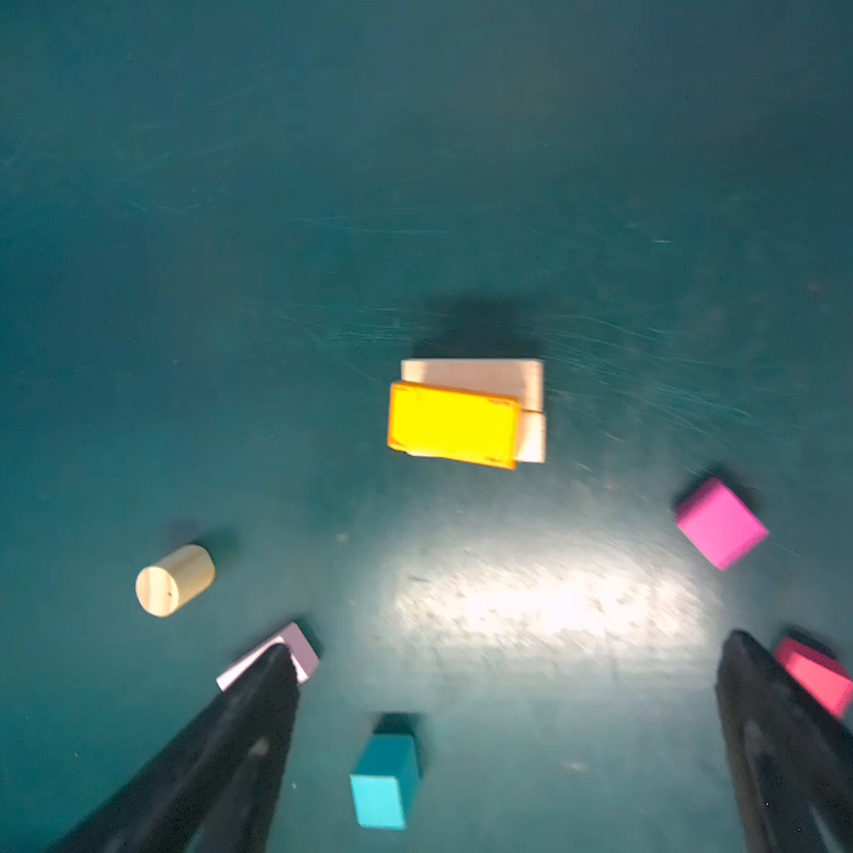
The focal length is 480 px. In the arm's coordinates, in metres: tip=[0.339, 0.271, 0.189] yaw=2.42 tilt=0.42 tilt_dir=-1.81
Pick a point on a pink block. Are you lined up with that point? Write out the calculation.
Pink block: pixel (715, 519)
Where the gripper would land: (556, 460)
Error right in the image ≈ 0.081 m
Error up in the image ≈ -0.024 m
Image right, in the arm's axes = (cos(yaw), sin(yaw)) = (cos(2.42), sin(2.42)) = (-0.751, 0.661)
Image up, in the arm's axes = (-sin(yaw), cos(yaw)) = (-0.661, -0.751)
Move = error right × image right + error up × image up = 0.081 × (-0.751, 0.661) + (-0.024) × (-0.661, -0.751) = (-0.045, 0.072) m
New position = tip + move = (0.339, 0.271) + (-0.045, 0.072) = (0.294, 0.343) m
Length of the move = √((-0.045)² + 0.072²) = 0.085 m
Lined up (within 0.02 m)? 0.085 ≥ 0.02, so no
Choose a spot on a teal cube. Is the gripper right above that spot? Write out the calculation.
Teal cube: pixel (384, 780)
Where the gripper would land: (556, 460)
Error right in the image ≈ -0.095 m
Error up in the image ≈ -0.173 m
Image right, in the arm's axes = (cos(yaw), sin(yaw)) = (cos(2.42), sin(2.42)) = (-0.751, 0.661)
Image up, in the arm's axes = (-sin(yaw), cos(yaw)) = (-0.661, -0.751)
Move = error right × image right + error up × image up = -0.095 × (-0.751, 0.661) + (-0.173) × (-0.661, -0.751) = (0.186, 0.067) m
New position = tip + move = (0.339, 0.271) + (0.186, 0.067) = (0.525, 0.338) m
Length of the move = √(0.186² + 0.067²) = 0.198 m
Lined up (within 0.02 m)? 0.198 ≥ 0.02, so no
